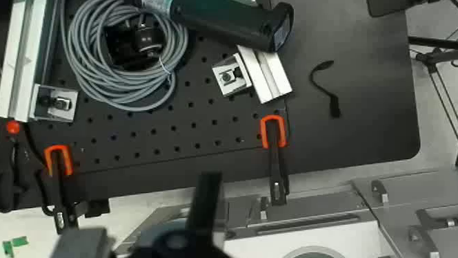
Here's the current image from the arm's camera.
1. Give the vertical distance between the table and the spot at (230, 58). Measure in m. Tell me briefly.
Relative to the table, the height of the spot at (230, 58) is 0.017 meters.
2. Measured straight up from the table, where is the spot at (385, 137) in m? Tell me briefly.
Relative to the table, the height of the spot at (385, 137) is 0.000 meters.
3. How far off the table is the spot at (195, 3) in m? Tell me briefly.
Relative to the table, the height of the spot at (195, 3) is 0.073 meters.
